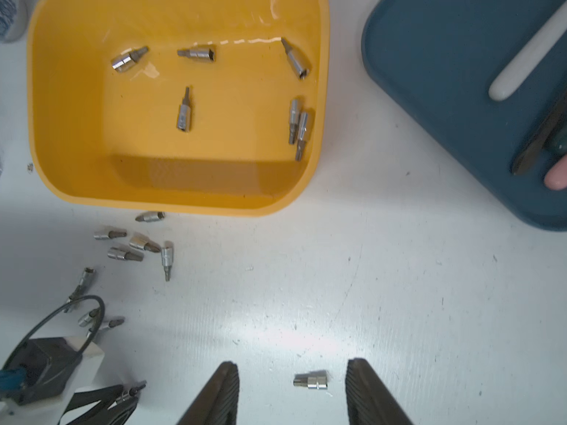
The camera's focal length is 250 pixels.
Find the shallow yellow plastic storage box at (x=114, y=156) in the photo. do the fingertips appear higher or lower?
lower
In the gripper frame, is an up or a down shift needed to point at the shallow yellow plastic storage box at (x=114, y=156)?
up
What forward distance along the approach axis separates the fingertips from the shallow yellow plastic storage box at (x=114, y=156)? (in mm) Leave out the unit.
204
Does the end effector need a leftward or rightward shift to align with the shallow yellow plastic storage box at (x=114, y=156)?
left
